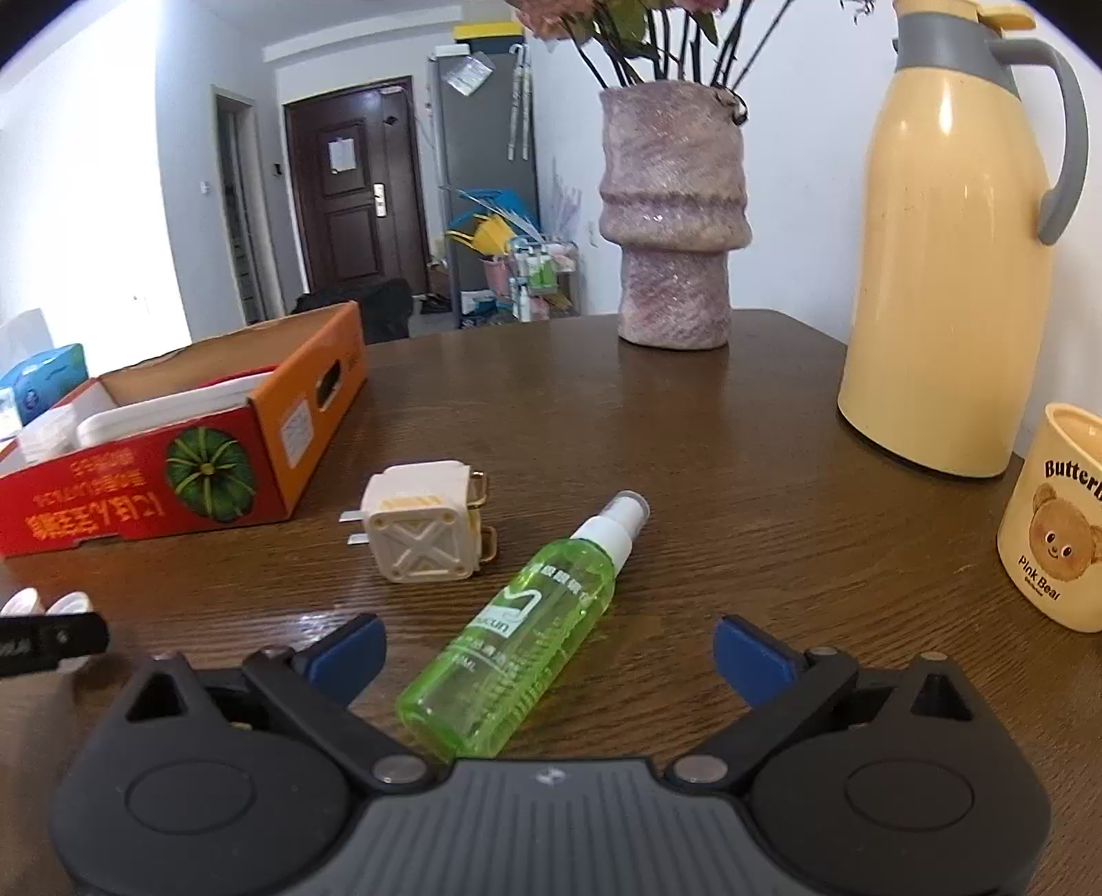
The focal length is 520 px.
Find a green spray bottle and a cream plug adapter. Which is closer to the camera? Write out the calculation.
Green spray bottle: at (523, 620), depth ≈ 14.9 cm
Cream plug adapter: at (422, 521), depth ≈ 19.1 cm
Compare the depths: 14.9 < 19.1
Closer: green spray bottle
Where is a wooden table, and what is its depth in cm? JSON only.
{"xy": [724, 441], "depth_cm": 29.6}
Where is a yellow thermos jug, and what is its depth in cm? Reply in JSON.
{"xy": [957, 254], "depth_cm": 19.0}
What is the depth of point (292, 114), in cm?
305.6
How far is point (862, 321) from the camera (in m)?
0.274
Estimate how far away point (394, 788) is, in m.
0.052
